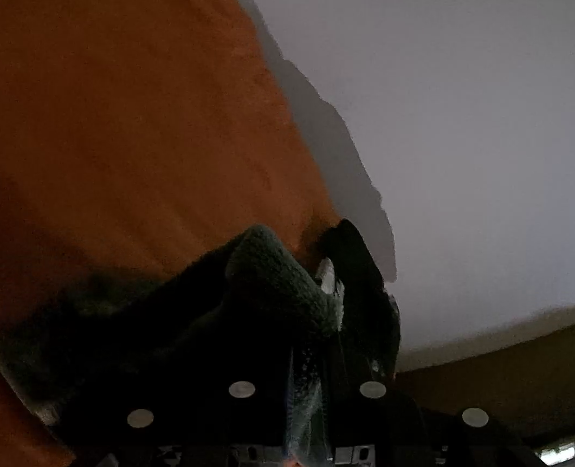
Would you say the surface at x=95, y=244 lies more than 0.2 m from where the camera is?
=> yep
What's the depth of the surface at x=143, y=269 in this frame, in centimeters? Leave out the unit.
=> 36.1
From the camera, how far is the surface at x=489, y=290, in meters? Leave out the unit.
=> 1.285
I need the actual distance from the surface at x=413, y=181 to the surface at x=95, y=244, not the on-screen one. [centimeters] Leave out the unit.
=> 112.5
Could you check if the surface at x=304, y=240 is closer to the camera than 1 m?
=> yep
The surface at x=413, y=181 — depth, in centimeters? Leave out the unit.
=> 118.7
